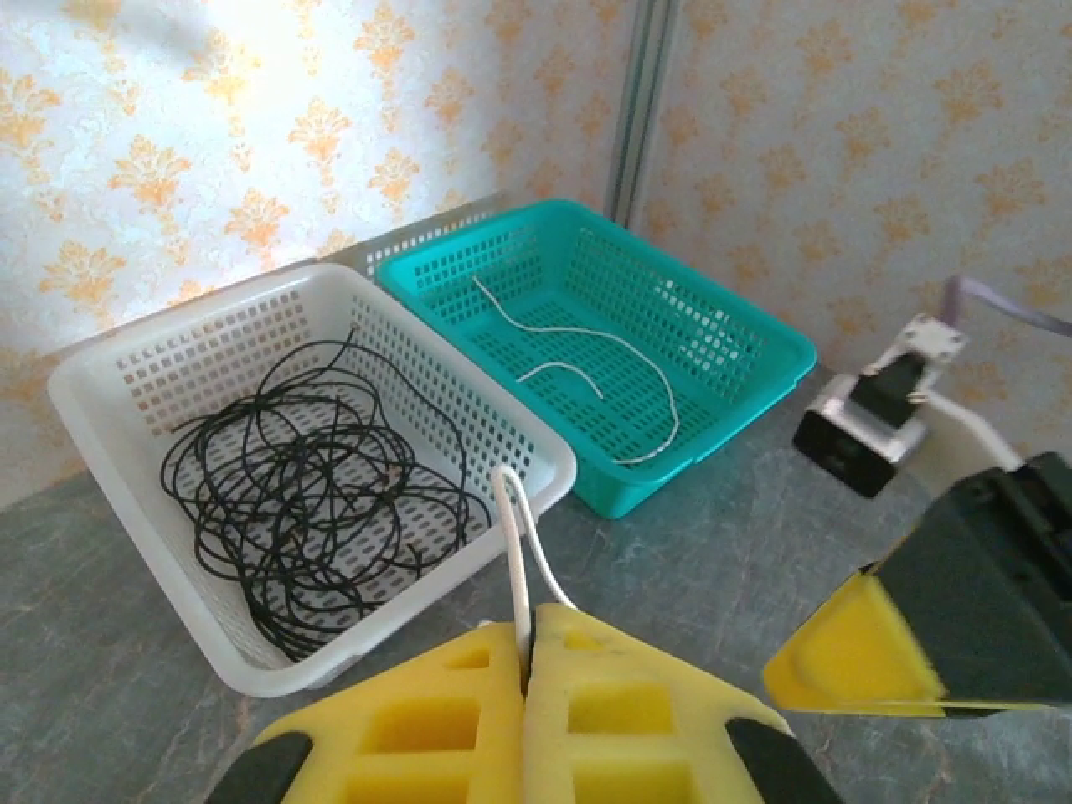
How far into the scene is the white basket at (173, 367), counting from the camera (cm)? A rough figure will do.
56 cm or so.
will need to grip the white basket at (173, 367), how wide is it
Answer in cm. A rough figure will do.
Just about 27 cm.
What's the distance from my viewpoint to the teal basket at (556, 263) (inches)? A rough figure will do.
Close to 30 in.
